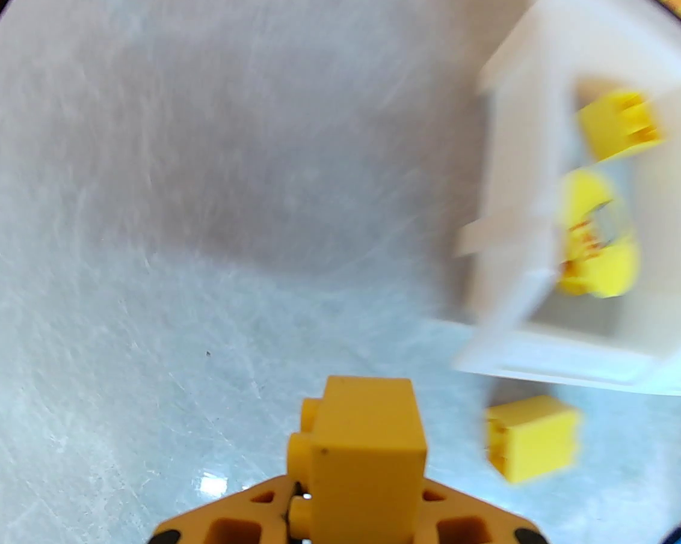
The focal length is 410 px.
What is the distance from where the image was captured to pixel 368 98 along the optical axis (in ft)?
0.622

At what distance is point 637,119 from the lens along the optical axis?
154 millimetres

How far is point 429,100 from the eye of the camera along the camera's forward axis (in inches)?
7.52

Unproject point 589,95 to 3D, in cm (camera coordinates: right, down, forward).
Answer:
(14.9, -10.7, 18.7)

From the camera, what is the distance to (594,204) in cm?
15.8

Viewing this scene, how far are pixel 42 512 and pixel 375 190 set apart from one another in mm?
298

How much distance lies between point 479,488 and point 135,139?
0.865 ft

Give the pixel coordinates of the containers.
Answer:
[514, 203]

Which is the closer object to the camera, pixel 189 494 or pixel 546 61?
pixel 546 61

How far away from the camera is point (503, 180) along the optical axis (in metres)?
0.164

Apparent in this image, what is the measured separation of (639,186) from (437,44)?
14.3 centimetres

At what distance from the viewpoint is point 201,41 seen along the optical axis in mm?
187

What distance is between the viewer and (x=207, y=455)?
181mm

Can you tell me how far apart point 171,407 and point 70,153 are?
153 mm

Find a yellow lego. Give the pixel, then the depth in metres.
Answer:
(363, 444), 0.058 metres

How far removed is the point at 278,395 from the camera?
18.4 cm

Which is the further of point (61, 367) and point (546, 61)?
point (61, 367)

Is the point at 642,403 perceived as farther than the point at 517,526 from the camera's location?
Yes

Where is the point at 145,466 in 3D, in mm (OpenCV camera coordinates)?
(-105, 104, 179)
